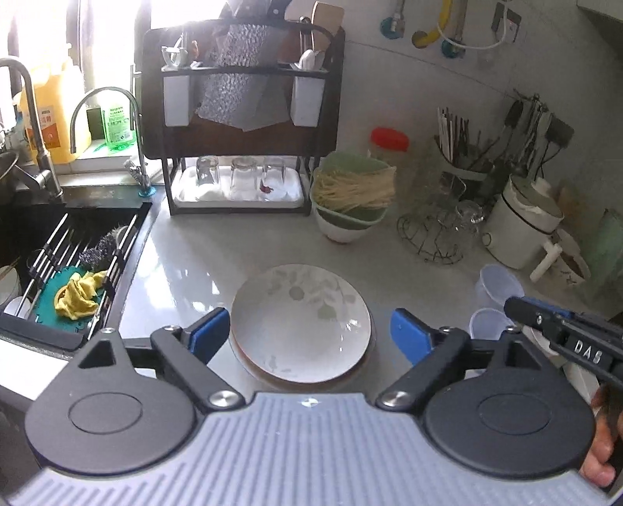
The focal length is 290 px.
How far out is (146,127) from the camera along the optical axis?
0.486 meters

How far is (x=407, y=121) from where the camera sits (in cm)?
64.0

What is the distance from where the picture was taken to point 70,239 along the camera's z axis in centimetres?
53.1

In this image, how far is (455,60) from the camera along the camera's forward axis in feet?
1.756

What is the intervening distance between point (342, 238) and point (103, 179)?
0.614 meters

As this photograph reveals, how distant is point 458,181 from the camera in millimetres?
656

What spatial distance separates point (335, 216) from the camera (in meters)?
0.501

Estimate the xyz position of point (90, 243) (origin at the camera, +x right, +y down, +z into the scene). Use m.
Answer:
(-0.524, -0.004, 0.550)

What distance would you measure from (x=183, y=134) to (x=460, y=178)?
632mm

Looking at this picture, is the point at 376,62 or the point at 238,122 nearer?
the point at 238,122

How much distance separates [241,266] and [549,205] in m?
0.671

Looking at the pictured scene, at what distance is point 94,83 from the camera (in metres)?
0.570

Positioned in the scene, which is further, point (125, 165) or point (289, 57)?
point (125, 165)

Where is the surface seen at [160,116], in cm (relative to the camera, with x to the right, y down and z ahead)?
(-25.4, -21.6, 41.2)

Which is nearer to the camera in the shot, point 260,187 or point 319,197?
point 319,197

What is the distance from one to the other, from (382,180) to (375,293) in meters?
0.190

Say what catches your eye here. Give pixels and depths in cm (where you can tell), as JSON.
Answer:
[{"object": "wire basket", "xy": [436, 234]}, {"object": "white leaf-patterned plate", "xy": [300, 323], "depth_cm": 41.2}, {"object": "yellow cloth", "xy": [78, 298], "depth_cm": 41.0}]

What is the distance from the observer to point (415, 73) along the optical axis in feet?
1.841
